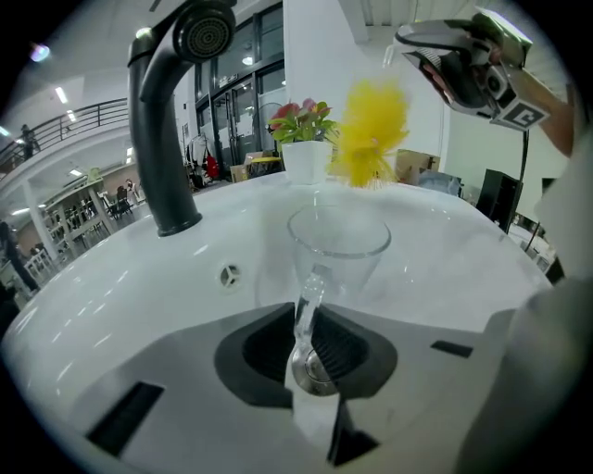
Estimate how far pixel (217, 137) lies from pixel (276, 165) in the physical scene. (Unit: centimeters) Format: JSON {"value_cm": 295.0}
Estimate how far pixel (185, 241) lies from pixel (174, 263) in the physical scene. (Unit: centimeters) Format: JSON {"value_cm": 2.1}
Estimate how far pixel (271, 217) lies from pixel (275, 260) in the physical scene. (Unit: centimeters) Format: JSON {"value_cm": 4.6}
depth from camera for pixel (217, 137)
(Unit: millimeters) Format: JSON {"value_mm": 3140}
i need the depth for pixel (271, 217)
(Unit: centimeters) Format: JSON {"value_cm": 14.6}
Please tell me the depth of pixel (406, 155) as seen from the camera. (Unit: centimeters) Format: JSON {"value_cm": 149.4}
